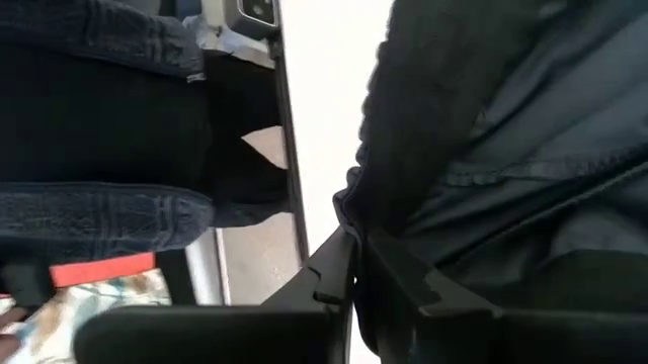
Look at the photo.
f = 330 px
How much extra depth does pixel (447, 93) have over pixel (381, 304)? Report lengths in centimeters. About 6.2 cm
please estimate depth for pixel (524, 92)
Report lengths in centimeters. About 14.3 cm
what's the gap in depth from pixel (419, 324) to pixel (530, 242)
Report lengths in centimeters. About 8.2 cm
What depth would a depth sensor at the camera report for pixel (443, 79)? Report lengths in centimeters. About 14.6 cm
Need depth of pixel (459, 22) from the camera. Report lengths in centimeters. About 14.1 cm
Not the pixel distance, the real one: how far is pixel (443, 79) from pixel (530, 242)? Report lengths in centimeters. About 8.1 cm
